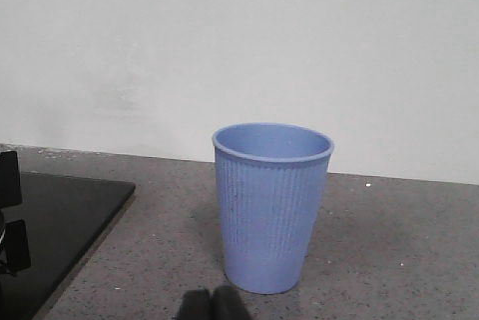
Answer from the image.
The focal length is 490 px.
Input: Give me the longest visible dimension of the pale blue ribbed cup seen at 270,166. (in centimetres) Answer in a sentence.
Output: The actual length of the pale blue ribbed cup seen at 270,166 is close to 12.4 centimetres.
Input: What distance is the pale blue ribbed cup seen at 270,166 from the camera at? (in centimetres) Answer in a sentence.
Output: The range from the camera to the pale blue ribbed cup seen at 270,166 is 29.3 centimetres.
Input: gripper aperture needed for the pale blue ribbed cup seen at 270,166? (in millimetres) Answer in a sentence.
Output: The breadth of the pale blue ribbed cup seen at 270,166 is about 66 millimetres.
